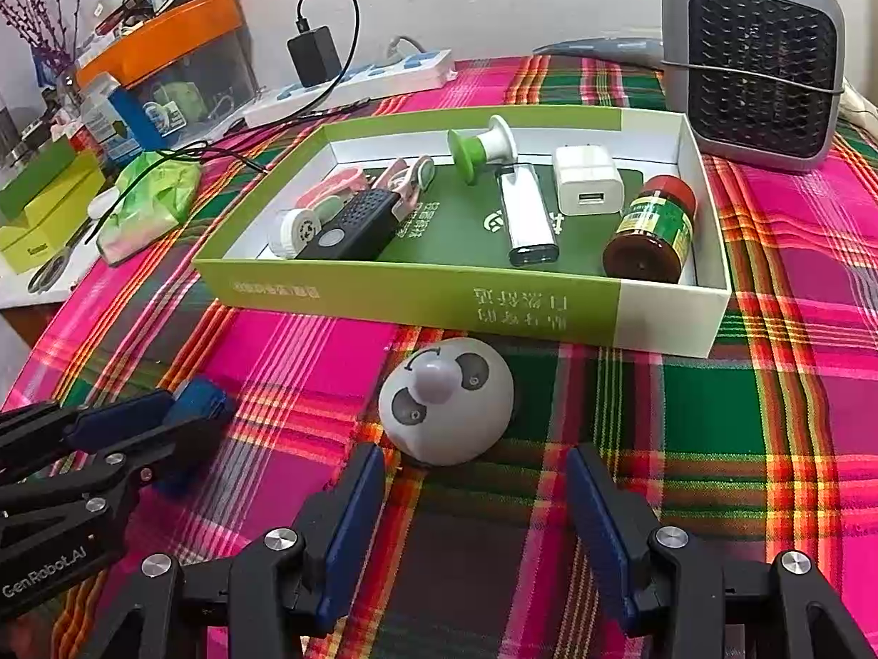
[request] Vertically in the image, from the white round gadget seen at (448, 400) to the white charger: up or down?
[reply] up
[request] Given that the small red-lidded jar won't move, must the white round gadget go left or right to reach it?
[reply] right
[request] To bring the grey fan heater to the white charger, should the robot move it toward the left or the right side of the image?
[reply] left
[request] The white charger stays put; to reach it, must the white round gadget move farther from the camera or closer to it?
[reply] farther
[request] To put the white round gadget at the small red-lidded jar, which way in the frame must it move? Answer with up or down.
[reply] up
